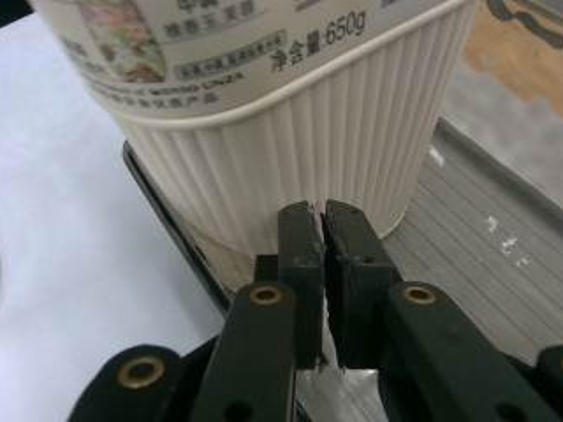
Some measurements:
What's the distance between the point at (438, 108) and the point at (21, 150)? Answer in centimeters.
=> 23.8 centimeters
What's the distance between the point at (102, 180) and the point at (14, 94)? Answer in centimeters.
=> 11.2 centimeters
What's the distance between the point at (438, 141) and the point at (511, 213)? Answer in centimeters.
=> 5.2 centimeters
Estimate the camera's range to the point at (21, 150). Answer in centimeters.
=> 23.4 centimeters
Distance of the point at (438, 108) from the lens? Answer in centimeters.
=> 11.6 centimeters
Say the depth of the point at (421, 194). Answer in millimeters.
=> 188 millimeters
